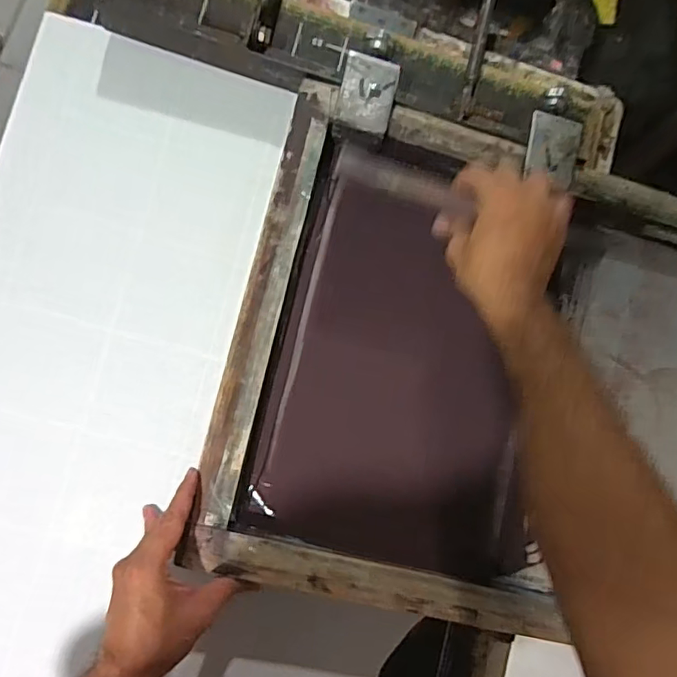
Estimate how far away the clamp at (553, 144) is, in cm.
54.1
